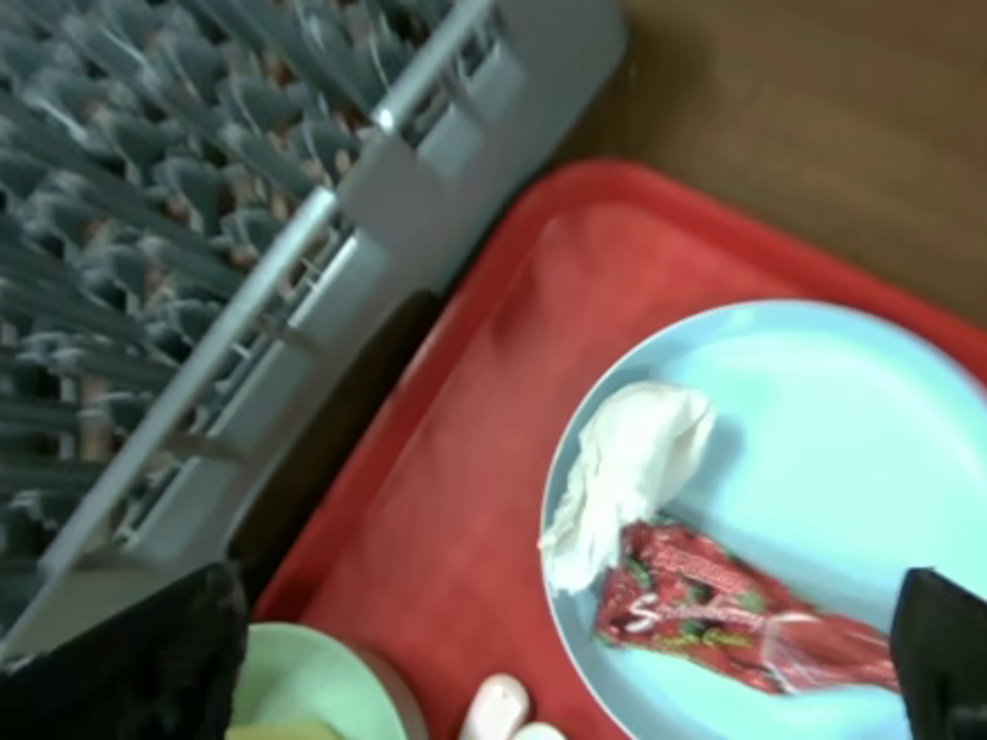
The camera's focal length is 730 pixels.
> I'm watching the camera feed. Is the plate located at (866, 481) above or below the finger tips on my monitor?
Above
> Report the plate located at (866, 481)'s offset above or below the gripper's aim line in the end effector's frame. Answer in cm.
Down by 9.9 cm
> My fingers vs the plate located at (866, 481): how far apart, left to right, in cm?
Right by 11.6 cm
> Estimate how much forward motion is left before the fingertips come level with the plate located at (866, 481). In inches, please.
Roughly 6.4 in
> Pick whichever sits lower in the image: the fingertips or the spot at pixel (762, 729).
The spot at pixel (762, 729)
